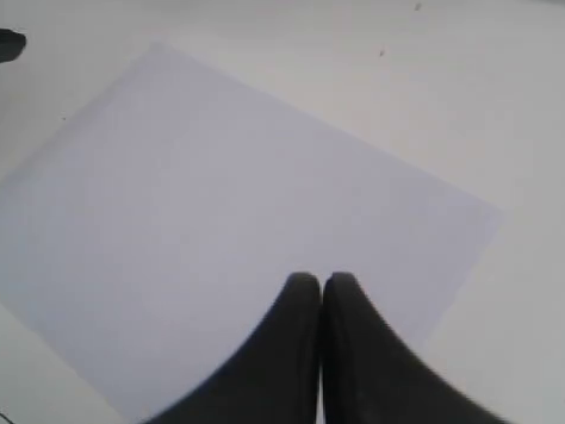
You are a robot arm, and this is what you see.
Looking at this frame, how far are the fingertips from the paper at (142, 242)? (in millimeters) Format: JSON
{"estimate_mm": 275}

